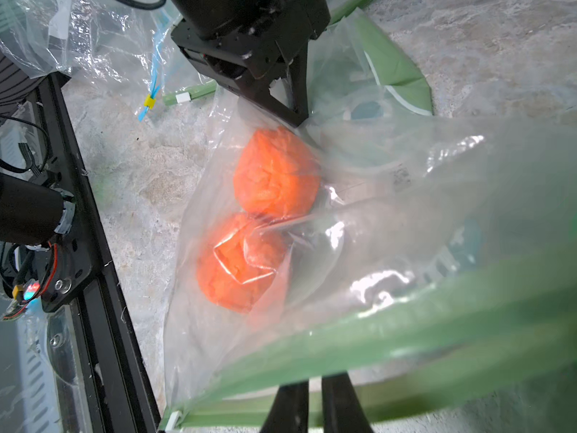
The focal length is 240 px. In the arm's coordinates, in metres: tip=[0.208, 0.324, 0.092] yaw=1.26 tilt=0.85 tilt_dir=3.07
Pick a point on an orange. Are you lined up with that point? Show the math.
Orange: pixel (270, 182)
Going straight down, the gripper lands at: (343, 334)
Gap right in the image ~ -0.044 m
Gap up in the image ~ 0.098 m
Image right, in the arm's axes = (cos(yaw), sin(yaw)) = (cos(1.26), sin(1.26)) = (0.306, 0.952)
Image up, in the arm's axes = (-sin(yaw), cos(yaw)) = (-0.952, 0.306)
Move = gap right * image right + gap up * image up = -0.044 * (0.306, 0.952) + 0.098 * (-0.952, 0.306) = (-0.107, -0.012) m
Target = tip + move = (0.208, 0.324) + (-0.107, -0.012) = (0.101, 0.312) m
Distance to move = sqrt((-0.107)**2 + (-0.012)**2) = 0.108 m
Lined up (within 0.02 m)? 0.108 >= 0.02, so no
